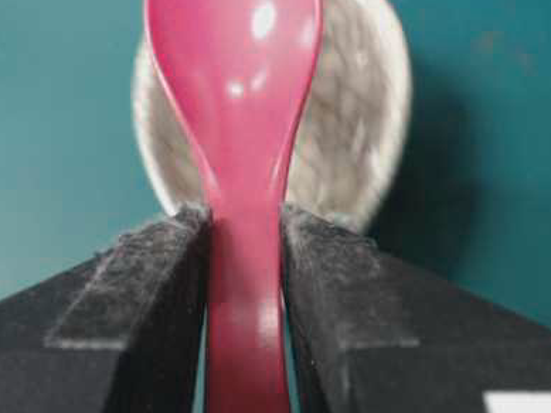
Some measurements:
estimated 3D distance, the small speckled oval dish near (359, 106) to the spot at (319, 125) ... 1.6 cm
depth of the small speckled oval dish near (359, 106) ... 21.2 cm
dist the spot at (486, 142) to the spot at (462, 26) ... 3.6 cm
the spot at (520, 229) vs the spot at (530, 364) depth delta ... 12.3 cm
